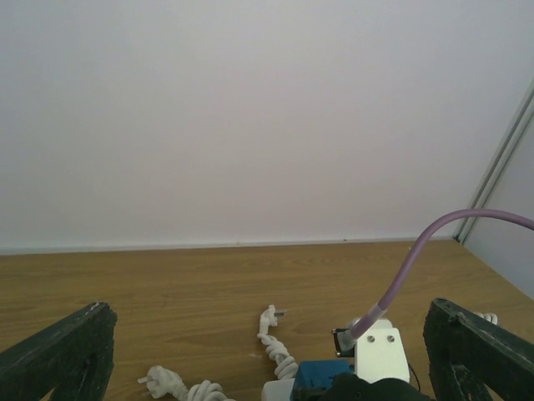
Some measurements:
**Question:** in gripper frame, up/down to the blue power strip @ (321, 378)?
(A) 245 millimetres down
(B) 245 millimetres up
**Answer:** (A) 245 millimetres down

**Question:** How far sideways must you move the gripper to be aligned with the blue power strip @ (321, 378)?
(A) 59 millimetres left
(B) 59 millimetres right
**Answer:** (B) 59 millimetres right

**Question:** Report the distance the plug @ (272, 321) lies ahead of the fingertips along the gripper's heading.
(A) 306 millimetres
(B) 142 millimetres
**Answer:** (A) 306 millimetres

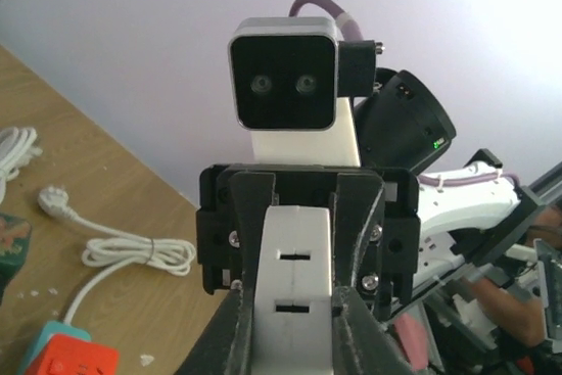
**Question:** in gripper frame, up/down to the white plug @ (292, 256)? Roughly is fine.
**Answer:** 13 millimetres up.

